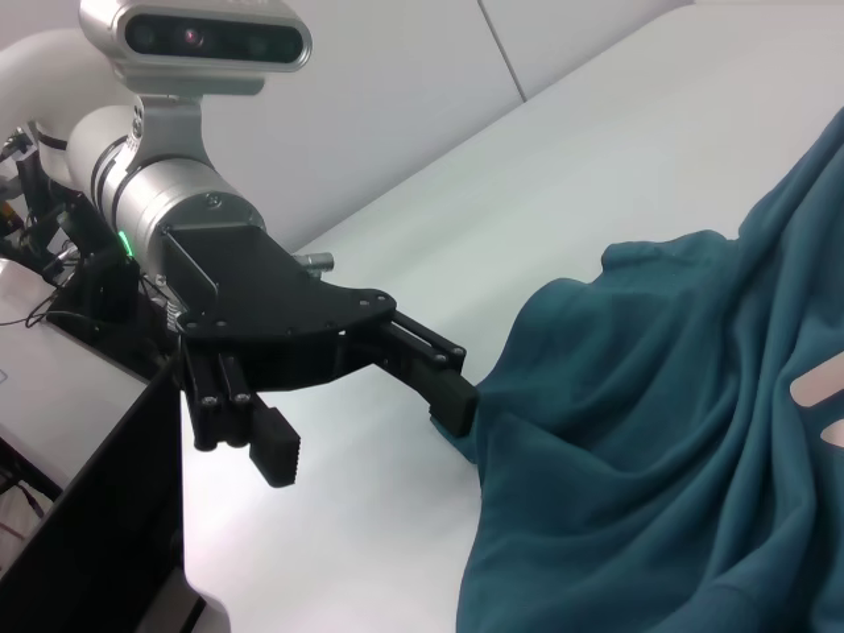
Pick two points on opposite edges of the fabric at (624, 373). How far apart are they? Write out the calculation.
Physical size ≈ 15.1 cm
Edge pixels: (491, 373), (802, 373)
Size in the image = 802 − 491 = 311 px
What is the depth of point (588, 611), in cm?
28.1
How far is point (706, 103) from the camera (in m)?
0.59
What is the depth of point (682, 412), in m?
0.33
